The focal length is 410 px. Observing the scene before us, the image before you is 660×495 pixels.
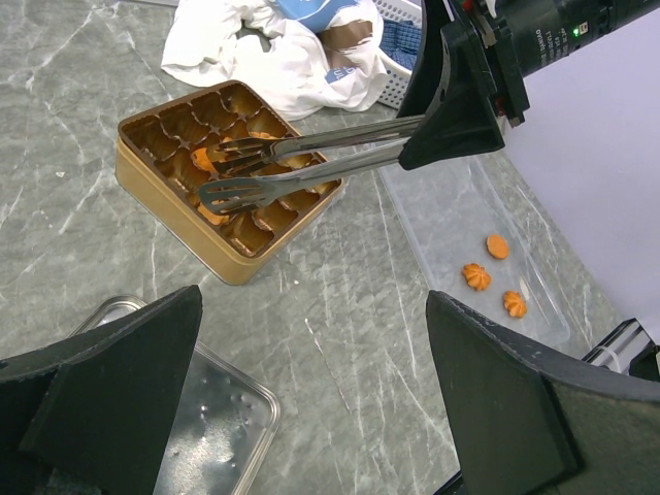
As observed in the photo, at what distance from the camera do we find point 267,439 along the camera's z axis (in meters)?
0.36

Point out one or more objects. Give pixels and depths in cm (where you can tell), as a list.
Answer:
- clear tray (443, 206)
- square golden tin (175, 222): 39.2 cm

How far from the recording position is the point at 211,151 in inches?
16.77

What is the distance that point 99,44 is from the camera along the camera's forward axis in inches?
19.12

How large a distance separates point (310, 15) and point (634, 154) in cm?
59.0

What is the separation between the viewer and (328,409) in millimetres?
396

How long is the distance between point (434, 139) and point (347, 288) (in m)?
0.22

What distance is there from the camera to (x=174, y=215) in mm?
385

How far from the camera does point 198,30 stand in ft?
1.76

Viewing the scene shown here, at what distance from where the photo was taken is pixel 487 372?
0.09m

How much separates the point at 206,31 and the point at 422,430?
0.57m

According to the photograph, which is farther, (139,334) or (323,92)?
(323,92)

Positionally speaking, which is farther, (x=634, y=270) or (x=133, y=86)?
(x=634, y=270)

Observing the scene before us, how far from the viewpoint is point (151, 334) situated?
108 millimetres

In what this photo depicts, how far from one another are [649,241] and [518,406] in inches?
31.91

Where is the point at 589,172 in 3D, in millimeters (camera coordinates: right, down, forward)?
(486, -144, 744)

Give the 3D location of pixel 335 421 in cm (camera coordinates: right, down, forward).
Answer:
(0.7, 16.7, 39.4)

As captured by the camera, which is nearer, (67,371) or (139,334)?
(67,371)
